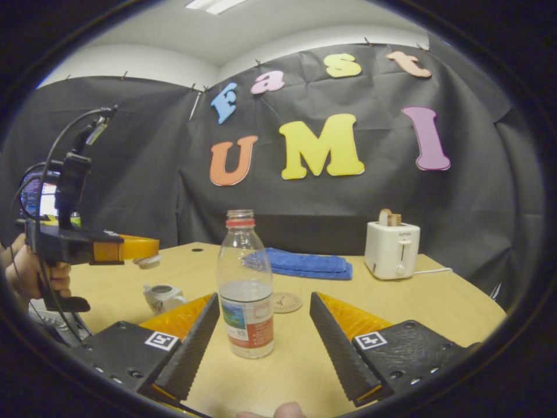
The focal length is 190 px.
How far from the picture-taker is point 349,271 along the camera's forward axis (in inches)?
18.68

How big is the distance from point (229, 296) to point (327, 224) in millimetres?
579

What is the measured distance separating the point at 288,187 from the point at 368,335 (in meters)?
0.708

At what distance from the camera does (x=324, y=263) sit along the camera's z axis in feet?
1.731

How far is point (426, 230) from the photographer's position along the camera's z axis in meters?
0.513

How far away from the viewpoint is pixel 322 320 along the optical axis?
104mm

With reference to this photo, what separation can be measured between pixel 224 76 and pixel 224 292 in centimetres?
184.3

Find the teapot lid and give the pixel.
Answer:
(148,261)

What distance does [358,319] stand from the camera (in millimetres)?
90

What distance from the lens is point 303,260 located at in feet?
1.870

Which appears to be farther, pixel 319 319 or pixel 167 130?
pixel 167 130

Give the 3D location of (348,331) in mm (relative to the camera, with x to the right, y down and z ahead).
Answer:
(41, 78, 78)

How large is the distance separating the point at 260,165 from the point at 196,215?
0.536m

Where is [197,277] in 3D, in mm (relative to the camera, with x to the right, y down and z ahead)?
(-223, 217, 448)

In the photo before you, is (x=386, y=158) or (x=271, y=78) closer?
(x=386, y=158)

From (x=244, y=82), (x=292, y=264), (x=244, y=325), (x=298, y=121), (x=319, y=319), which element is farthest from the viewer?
(x=244, y=82)

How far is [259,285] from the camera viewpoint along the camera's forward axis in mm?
161

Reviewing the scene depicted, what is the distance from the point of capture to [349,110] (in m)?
0.645
